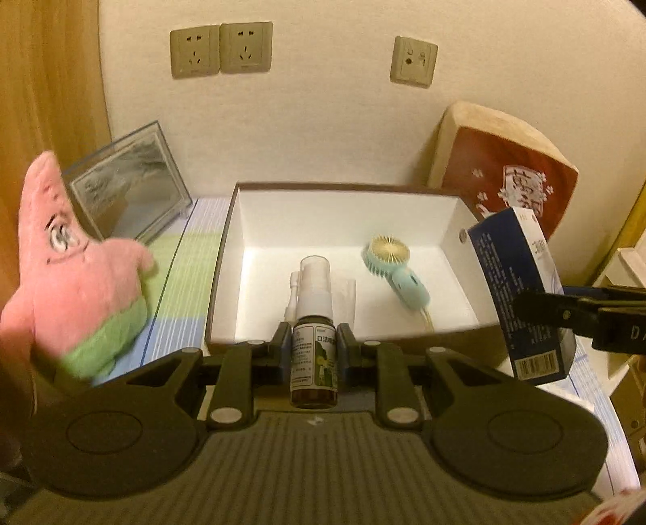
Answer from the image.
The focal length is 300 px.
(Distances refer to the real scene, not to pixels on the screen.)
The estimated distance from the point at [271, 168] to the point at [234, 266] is 10.2 in.
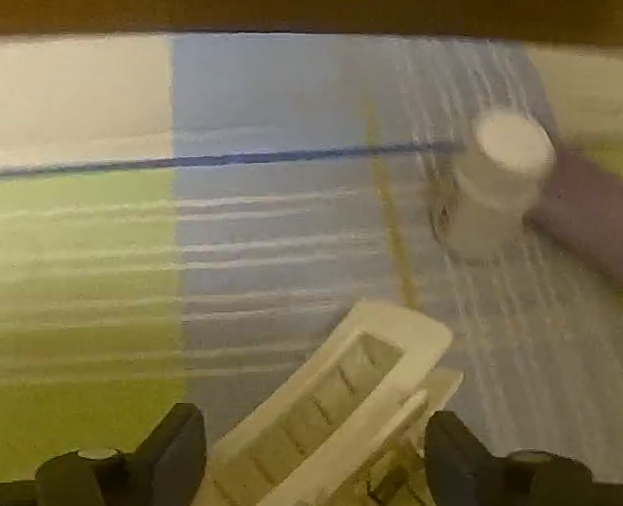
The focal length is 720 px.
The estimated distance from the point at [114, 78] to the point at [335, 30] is 3.4 in.
